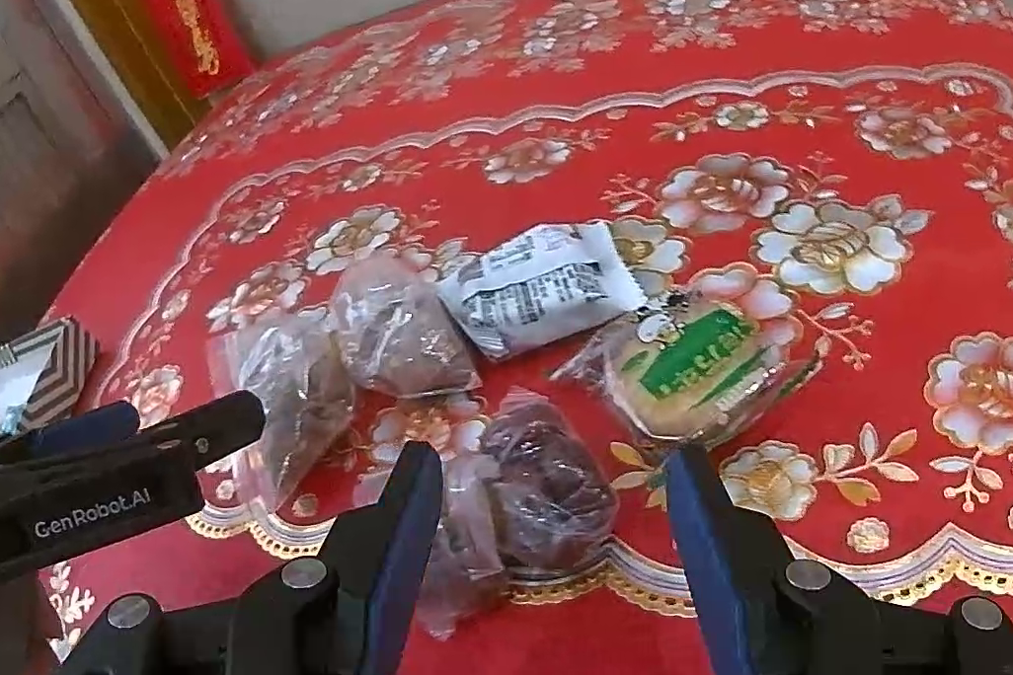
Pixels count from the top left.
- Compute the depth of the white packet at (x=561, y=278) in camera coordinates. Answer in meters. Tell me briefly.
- The distance between the lens and the white packet at (x=561, y=278) is 0.224 meters.
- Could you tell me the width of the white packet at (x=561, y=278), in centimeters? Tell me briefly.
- The real width of the white packet at (x=561, y=278) is roughly 6.6 centimeters.
